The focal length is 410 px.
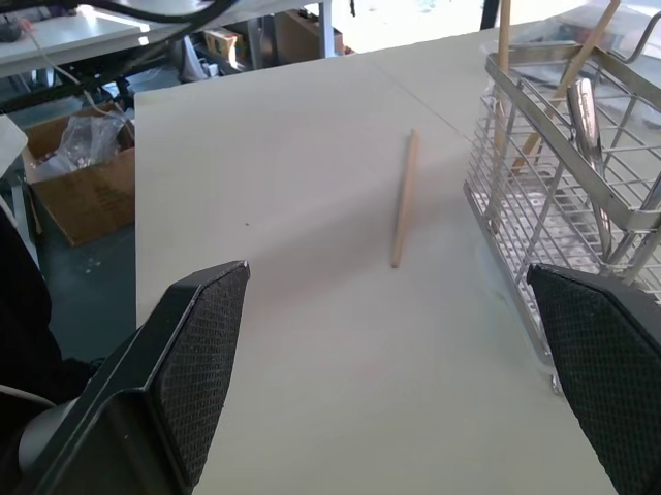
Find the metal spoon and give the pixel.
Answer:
(584, 118)

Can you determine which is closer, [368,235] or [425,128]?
[368,235]

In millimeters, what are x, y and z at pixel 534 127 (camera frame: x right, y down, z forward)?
(128, -73, 247)

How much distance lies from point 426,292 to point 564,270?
234mm

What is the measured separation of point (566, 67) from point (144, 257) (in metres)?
0.390

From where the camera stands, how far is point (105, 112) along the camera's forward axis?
1409 mm

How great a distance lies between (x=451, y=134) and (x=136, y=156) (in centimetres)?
39.6

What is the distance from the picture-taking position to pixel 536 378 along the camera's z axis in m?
0.262

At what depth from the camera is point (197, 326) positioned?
0.232 feet

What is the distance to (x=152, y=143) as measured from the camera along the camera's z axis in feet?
1.752

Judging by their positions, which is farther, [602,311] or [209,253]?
[209,253]

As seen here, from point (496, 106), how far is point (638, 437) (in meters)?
0.283

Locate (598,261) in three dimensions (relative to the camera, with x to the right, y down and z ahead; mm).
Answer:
(145, 8, 213)

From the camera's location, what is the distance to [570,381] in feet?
0.273

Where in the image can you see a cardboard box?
[83, 186]

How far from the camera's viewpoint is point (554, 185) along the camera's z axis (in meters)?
0.238

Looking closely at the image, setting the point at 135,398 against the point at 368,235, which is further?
the point at 368,235

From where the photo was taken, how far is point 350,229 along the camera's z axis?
0.382 meters

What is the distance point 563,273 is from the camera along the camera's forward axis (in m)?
0.088
